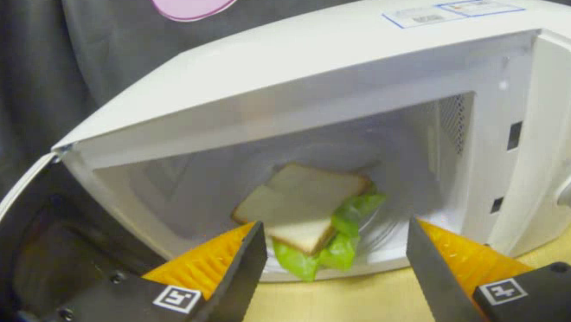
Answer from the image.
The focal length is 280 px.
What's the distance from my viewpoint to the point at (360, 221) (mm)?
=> I'd estimate 277 mm.
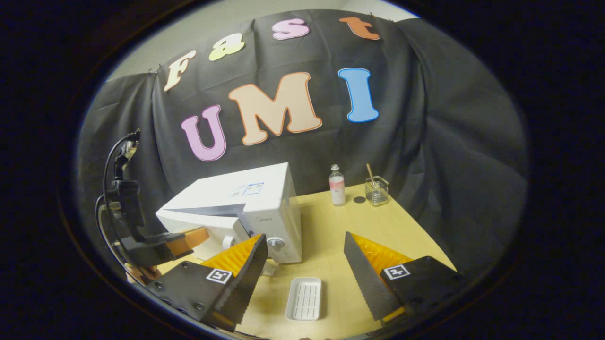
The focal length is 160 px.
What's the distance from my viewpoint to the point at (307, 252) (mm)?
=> I'd estimate 411 mm.
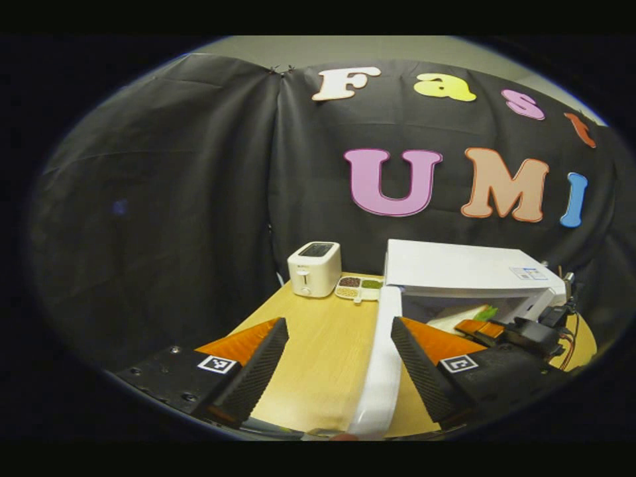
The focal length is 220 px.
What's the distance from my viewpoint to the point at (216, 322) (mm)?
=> I'd estimate 643 mm.
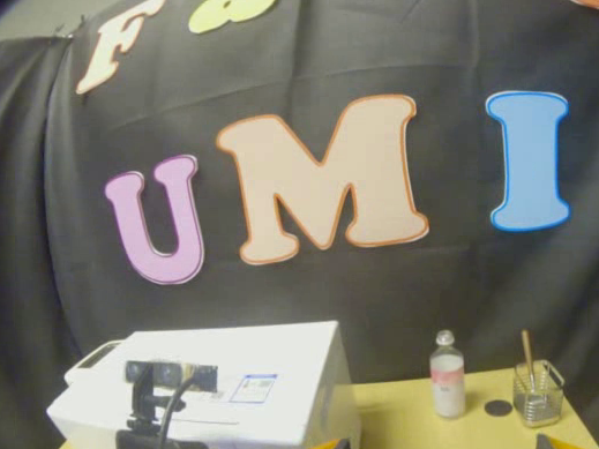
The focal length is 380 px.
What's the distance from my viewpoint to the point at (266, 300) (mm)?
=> I'd estimate 748 mm.
